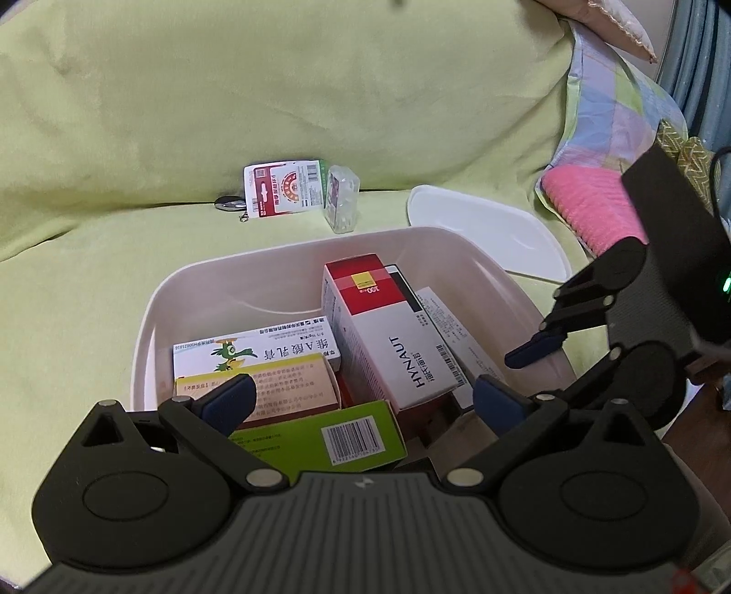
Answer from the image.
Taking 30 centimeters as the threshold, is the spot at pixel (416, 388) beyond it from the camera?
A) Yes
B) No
B)
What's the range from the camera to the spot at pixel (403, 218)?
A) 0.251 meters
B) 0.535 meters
B)
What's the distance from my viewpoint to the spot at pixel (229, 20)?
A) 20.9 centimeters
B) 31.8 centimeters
B)
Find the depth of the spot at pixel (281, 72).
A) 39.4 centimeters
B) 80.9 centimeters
A)
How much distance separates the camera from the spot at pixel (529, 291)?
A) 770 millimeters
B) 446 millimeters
B)
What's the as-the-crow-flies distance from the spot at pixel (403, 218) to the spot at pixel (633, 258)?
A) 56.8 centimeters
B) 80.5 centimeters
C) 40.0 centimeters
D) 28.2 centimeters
C)
